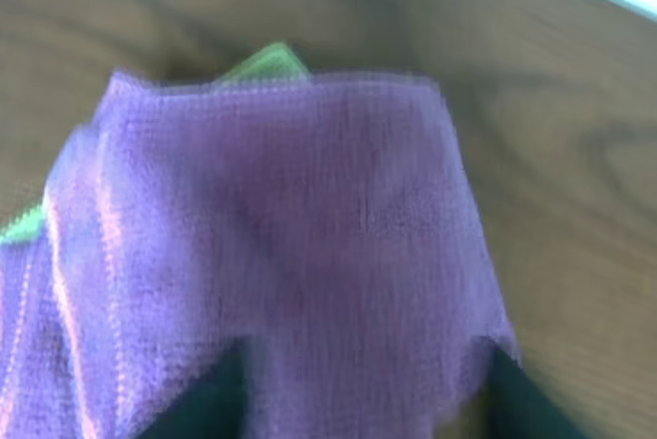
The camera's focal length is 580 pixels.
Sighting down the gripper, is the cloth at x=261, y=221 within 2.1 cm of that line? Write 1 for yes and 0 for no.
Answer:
0
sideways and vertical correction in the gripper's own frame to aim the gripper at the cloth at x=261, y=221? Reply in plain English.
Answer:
Aligning the claw with the cloth at x=261, y=221 in the end effector's frame takes 3.1 cm left and 2.7 cm down.
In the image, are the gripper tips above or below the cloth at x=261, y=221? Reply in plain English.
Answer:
In the image, the gripper tips are below the cloth at x=261, y=221.
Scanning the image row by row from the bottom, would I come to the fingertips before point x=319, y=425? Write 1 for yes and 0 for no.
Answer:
0.
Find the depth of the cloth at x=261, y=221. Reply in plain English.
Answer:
From the look of it, the cloth at x=261, y=221 is 18.5 cm from the camera.
